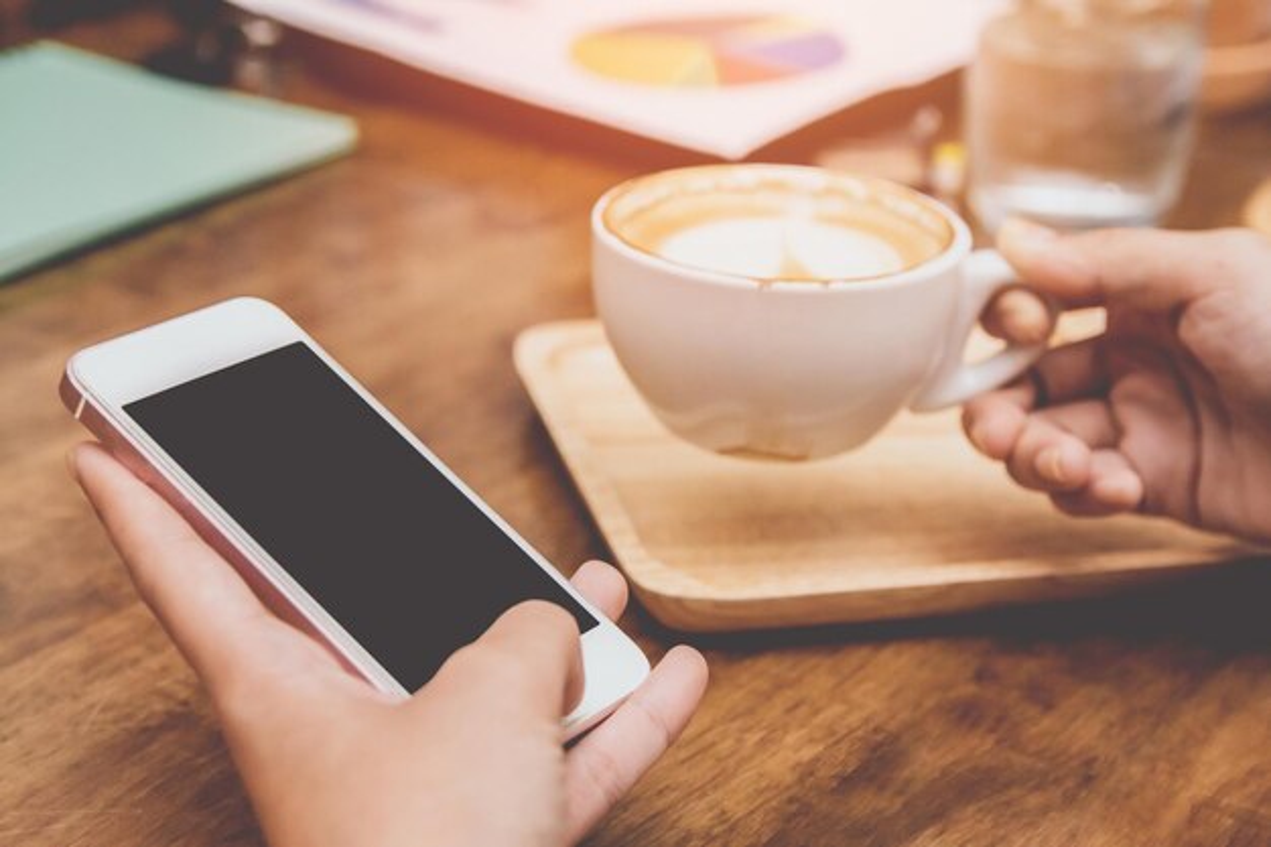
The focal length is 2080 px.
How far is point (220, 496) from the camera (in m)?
0.480
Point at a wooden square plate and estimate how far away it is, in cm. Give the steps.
Position in the image: (821, 516)
Endpoints: (565, 462), (1247, 553)
Size in pixels = sqrt((1247 - 565)**2 + (553 - 462)**2) = 688 px
True size ~ 18.9 cm
Depth = focal length * true size / size in pixels = 2080 * 18.9 / 688 = 57.1 cm
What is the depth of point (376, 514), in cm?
49.7
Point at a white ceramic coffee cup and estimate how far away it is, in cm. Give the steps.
Position in the image: (798, 332)
Endpoints: (608, 328), (1042, 348)
Size in pixels = sqrt((1042 - 608)**2 + (348 - 328)**2) = 434 px
True size ~ 11.0 cm
Depth = focal length * true size / size in pixels = 2080 * 11.0 / 434 = 52.7 cm
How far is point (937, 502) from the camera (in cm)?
58.6
